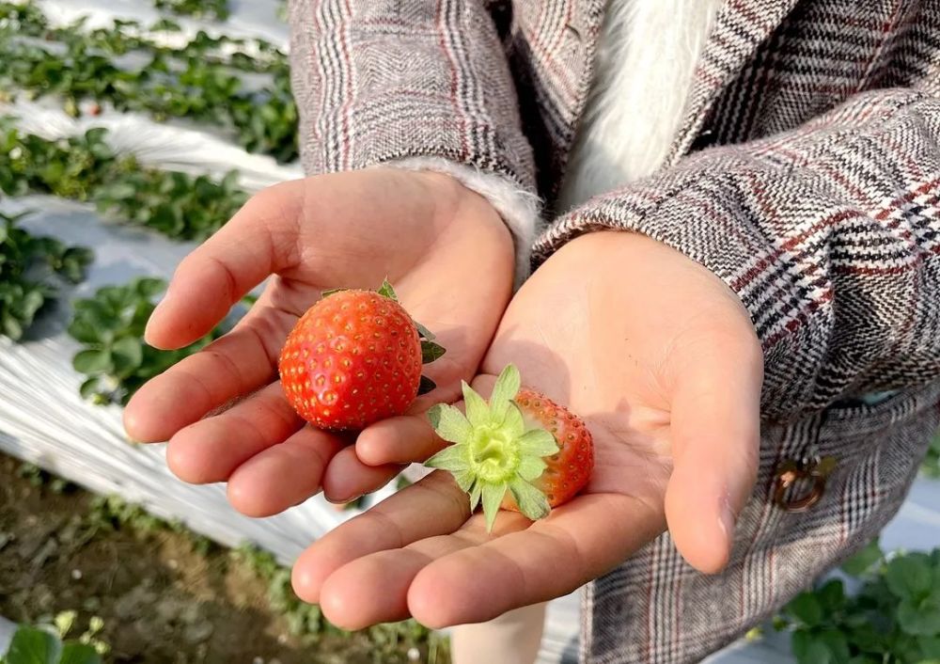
### Wider than 20 mm? I mean the strawberry at (513, 449). Reply YES or NO.
YES

